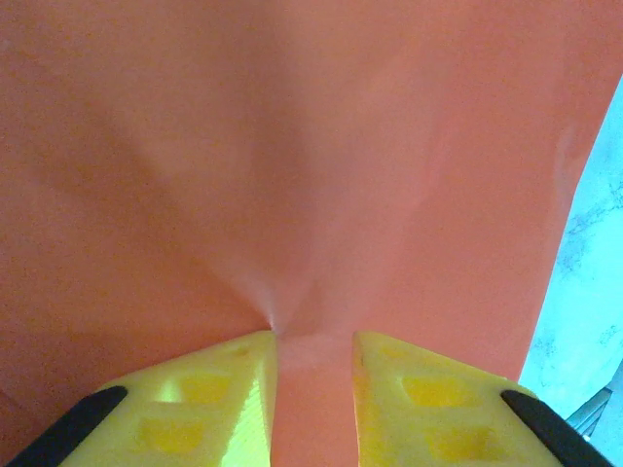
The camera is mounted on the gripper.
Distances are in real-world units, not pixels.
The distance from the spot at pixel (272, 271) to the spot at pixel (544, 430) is 5.8 centimetres.
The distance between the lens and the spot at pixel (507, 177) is 13.8 centimetres.
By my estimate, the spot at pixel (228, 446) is 5.5 centimetres from the camera.
